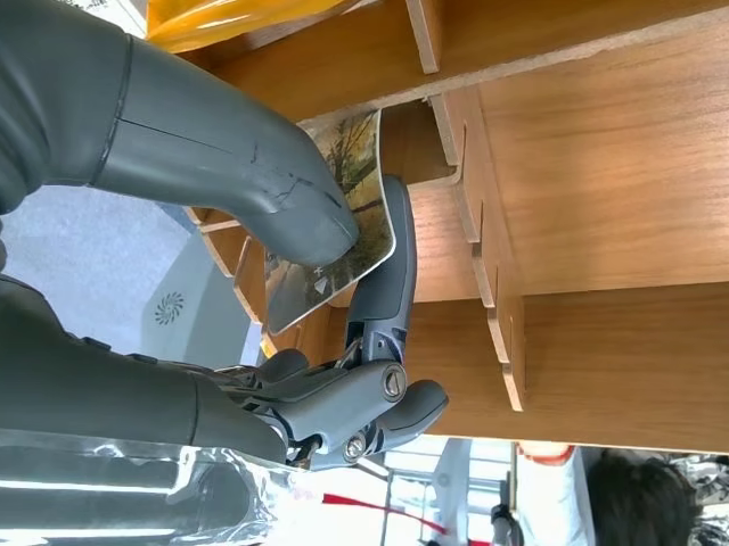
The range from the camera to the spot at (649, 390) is 20.9 cm.
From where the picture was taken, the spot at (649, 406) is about 20.7 cm away.
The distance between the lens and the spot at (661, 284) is 22.3 cm.
